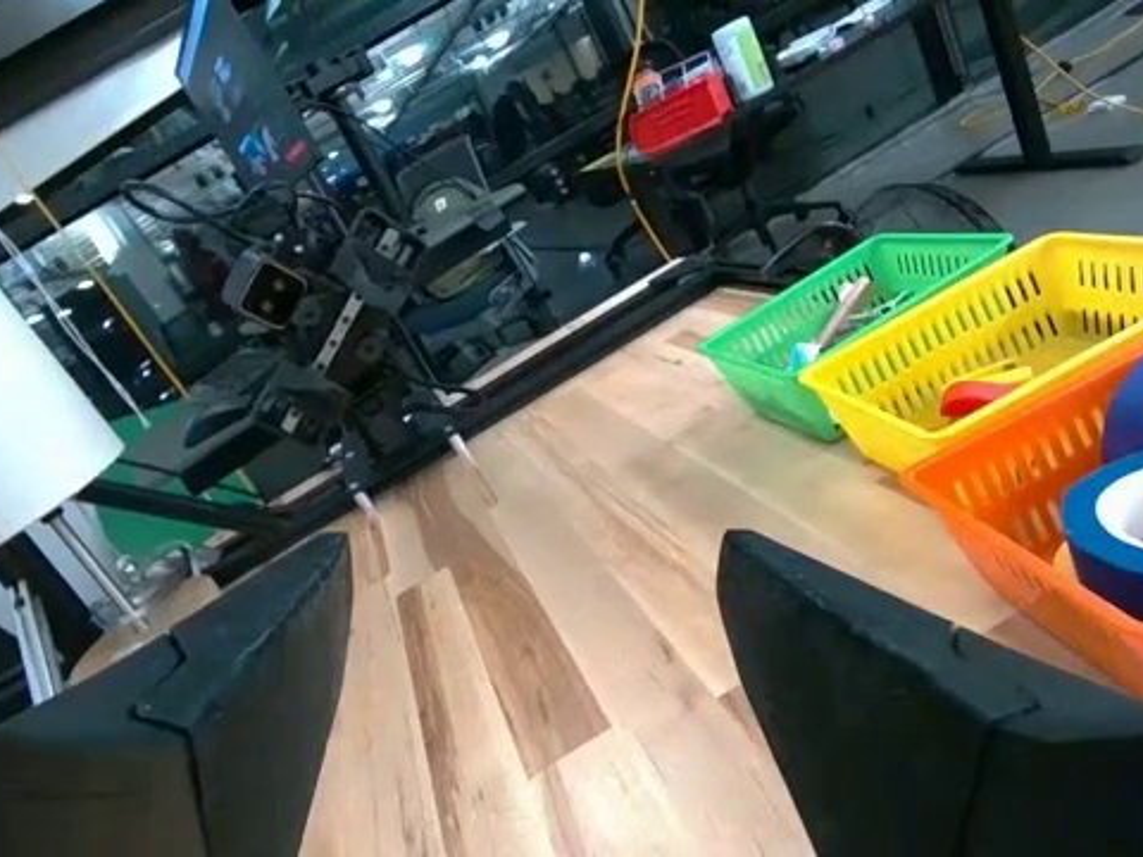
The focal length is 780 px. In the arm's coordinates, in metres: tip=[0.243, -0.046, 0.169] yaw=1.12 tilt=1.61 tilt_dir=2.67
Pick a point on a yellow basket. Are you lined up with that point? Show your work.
Yellow basket: pixel (1056, 301)
Spot straight below the gripper: below the picture
Offset right in the picture ≈ 0.252 m
Offset up in the picture ≈ 0.308 m
Picture right, in the arm's axes = (cos(yaw), sin(yaw)) = (cos(1.12), sin(1.12)) = (0.436, 0.900)
Picture up, in the arm's axes = (-sin(yaw), cos(yaw)) = (-0.900, 0.436)
Move = offset right × picture right + offset up × picture up = 0.252 × (0.436, 0.900) + 0.308 × (-0.900, 0.436) = (-0.167, 0.361) m
Target = tip + move = (0.243, -0.046) + (-0.167, 0.361) = (0.076, 0.315) m
Distance to move = √((-0.167)² + 0.361²) = 0.398 m
Lined up (within 0.02 m)? 0.398 ≥ 0.02, so no
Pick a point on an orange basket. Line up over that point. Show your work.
Orange basket: pixel (996, 479)
Spot straight below the gripper: below the picture
Offset right in the picture ≈ 0.137 m
Offset up in the picture ≈ 0.178 m
Picture right, in the arm's axes = (cos(yaw), sin(yaw)) = (cos(1.12), sin(1.12)) = (0.436, 0.900)
Picture up, in the arm's axes = (-sin(yaw), cos(yaw)) = (-0.900, 0.436)
Move = offset right × picture right + offset up × picture up = 0.137 × (0.436, 0.900) + 0.178 × (-0.900, 0.436) = (-0.100, 0.201) m
Target = tip + move = (0.243, -0.046) + (-0.100, 0.201) = (0.143, 0.155) m
Distance to move = √((-0.100)² + 0.201²) = 0.225 m
Lined up already (within 0.02 m)? 0.225 ≥ 0.02, so no
